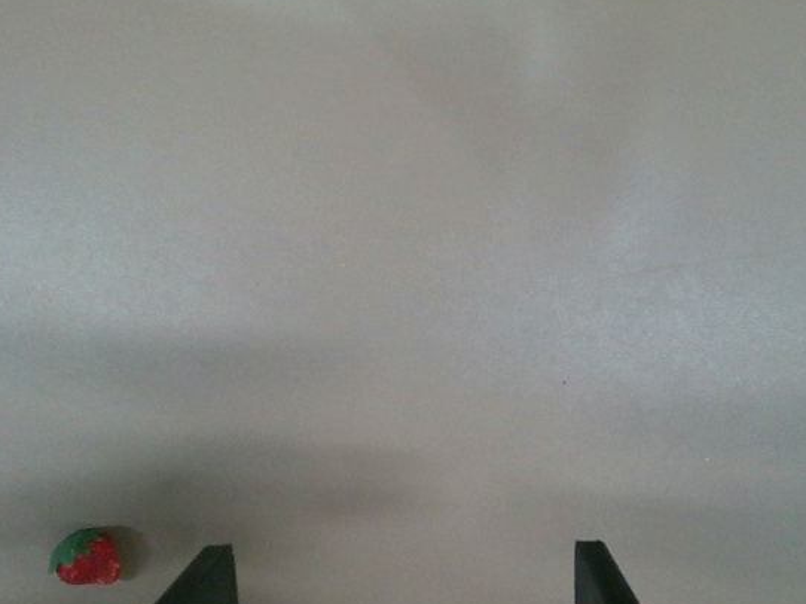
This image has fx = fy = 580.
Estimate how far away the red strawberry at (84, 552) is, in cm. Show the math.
True span ≈ 2.9 cm
Edge pixels: (84, 530), (84, 583)
Span in the image = 583 − 530 = 53 px
Distance = focal length × true span / span in the image = 580 × 2.9 / 53 = 31.7 cm
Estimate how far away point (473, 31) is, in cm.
34.9
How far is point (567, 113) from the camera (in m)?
0.35
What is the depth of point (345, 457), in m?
0.35
